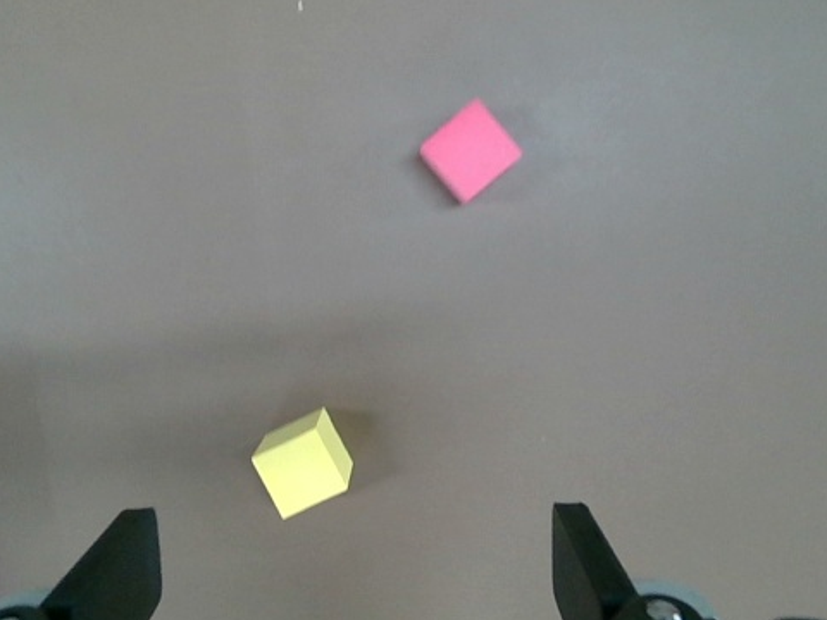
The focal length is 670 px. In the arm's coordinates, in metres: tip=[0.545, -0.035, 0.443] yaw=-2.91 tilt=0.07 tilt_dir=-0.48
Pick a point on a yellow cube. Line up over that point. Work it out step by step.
Yellow cube: at (302, 462)
Going straight down, the gripper lands at: (410, 305)
Offset right in the picture ≈ -0.090 m
Offset up in the picture ≈ -0.125 m
Picture right, in the arm's axes = (cos(yaw), sin(yaw)) = (cos(-2.91), sin(-2.91)) = (-0.973, -0.230)
Picture up, in the arm's axes = (-sin(yaw), cos(yaw)) = (0.230, -0.973)
Move = offset right · picture right + offset up · picture up = -0.090 · (-0.973, -0.230) + (-0.125) · (0.230, -0.973) = (0.059, 0.142) m
Goal = tip + move = (0.545, -0.035) + (0.059, 0.142) = (0.604, 0.107) m
Length of the move = √(0.059² + 0.142²) = 0.154 m
Lined up before moving (within 0.02 m)? 0.154 ≥ 0.02, so no
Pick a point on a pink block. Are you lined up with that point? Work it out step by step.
Pink block: at (471, 150)
Going straight down, the gripper lands at: (410, 305)
Offset right in the picture ≈ 0.053 m
Offset up in the picture ≈ 0.131 m
Picture right, in the arm's axes = (cos(yaw), sin(yaw)) = (cos(-2.91), sin(-2.91)) = (-0.973, -0.230)
Picture up, in the arm's axes = (-sin(yaw), cos(yaw)) = (0.230, -0.973)
Move = offset right · picture right + offset up · picture up = 0.053 · (-0.973, -0.230) + 0.131 · (0.230, -0.973) = (-0.021, -0.140) m
Goal = tip + move = (0.545, -0.035) + (-0.021, -0.140) = (0.524, -0.175) m
Length of the move = √((-0.021)² + (-0.140)²) = 0.142 m
Lined up (within 0.02 m)? 0.142 ≥ 0.02, so no
